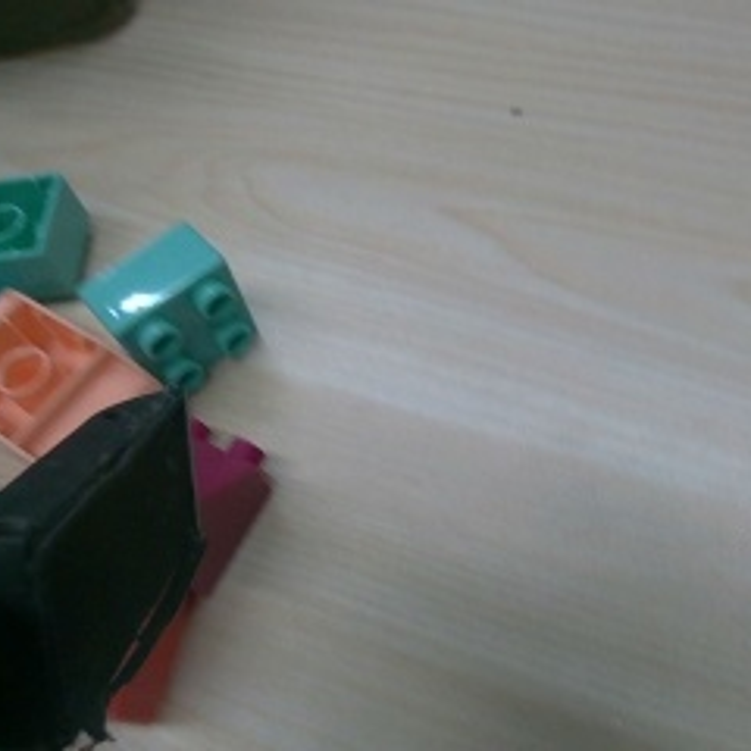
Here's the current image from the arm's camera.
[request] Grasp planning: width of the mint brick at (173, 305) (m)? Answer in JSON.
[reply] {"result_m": 0.030}
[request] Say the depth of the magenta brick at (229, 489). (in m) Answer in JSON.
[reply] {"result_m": 0.147}
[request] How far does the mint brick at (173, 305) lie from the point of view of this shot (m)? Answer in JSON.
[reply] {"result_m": 0.162}
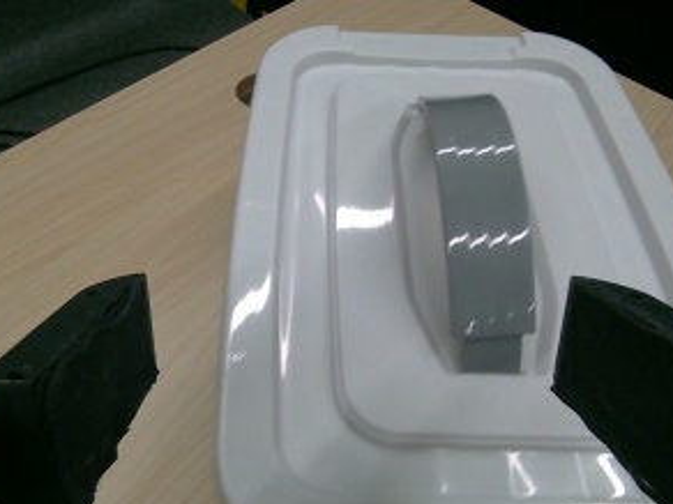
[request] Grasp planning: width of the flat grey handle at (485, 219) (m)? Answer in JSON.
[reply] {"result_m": 0.027}
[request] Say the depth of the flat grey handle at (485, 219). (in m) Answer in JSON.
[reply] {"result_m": 0.158}
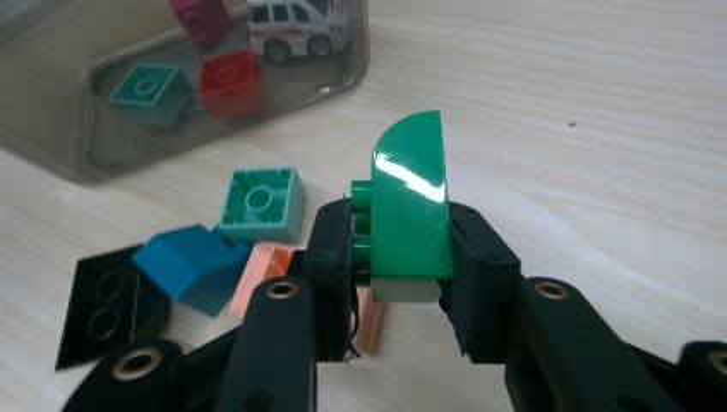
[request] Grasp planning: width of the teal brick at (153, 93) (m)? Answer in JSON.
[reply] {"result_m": 0.031}
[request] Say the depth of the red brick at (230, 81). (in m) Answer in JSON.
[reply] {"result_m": 0.191}
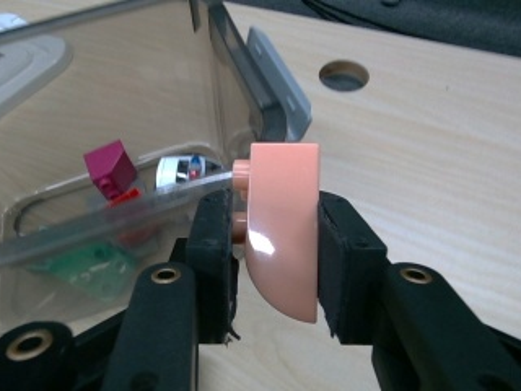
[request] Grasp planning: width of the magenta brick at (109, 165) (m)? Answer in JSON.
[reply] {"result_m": 0.036}
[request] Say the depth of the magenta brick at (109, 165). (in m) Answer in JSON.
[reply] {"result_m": 0.276}
